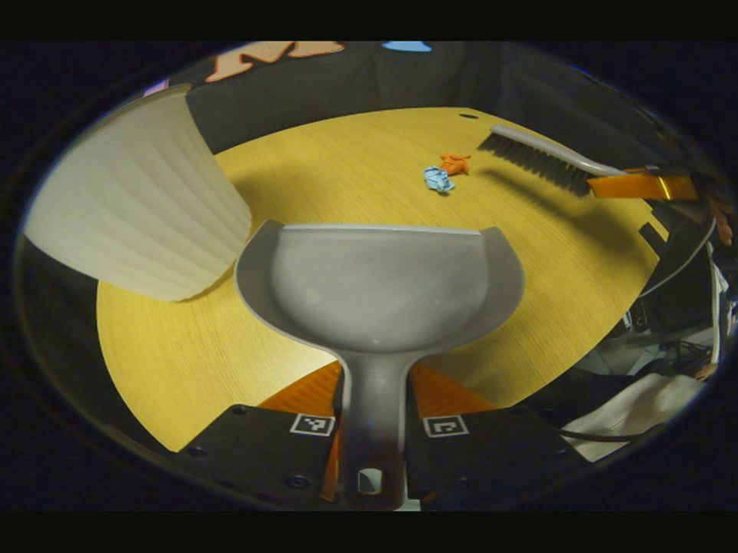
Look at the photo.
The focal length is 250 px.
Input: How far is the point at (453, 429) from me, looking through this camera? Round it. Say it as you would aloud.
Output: six centimetres
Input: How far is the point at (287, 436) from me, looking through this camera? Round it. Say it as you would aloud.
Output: six centimetres
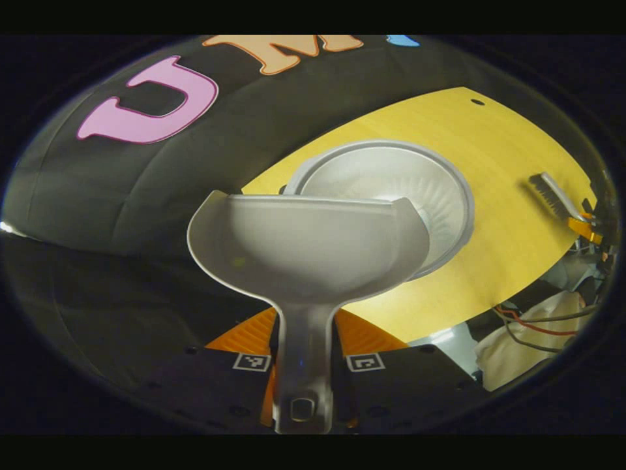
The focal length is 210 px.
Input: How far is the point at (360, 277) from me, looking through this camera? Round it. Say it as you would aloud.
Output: fifteen centimetres
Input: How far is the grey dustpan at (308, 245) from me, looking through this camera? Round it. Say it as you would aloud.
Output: seventeen centimetres
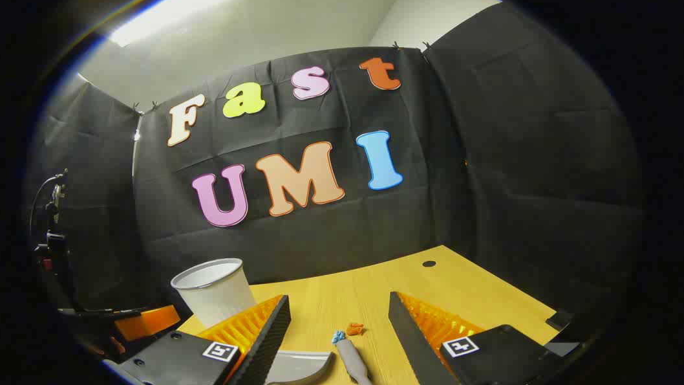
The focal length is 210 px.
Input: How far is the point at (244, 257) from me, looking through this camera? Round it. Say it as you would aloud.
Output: seventy-six centimetres
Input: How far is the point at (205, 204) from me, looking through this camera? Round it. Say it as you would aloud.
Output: seventy-six centimetres
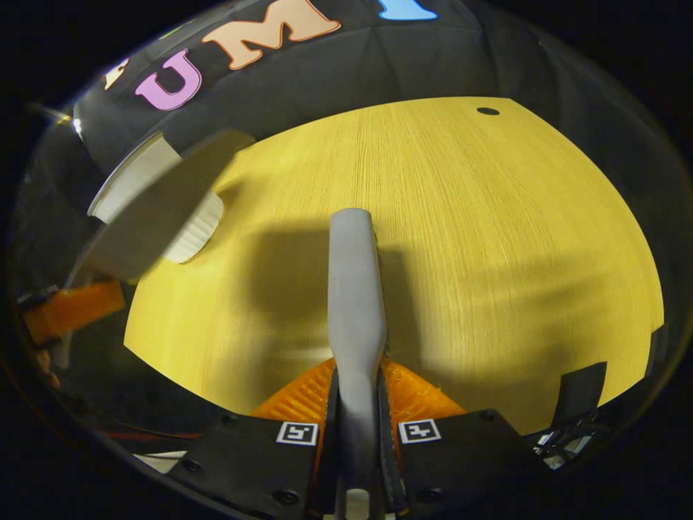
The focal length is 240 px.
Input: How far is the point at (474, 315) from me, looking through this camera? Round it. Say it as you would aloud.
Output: nineteen centimetres
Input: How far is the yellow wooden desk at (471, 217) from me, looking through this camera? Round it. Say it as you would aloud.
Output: twenty-five centimetres
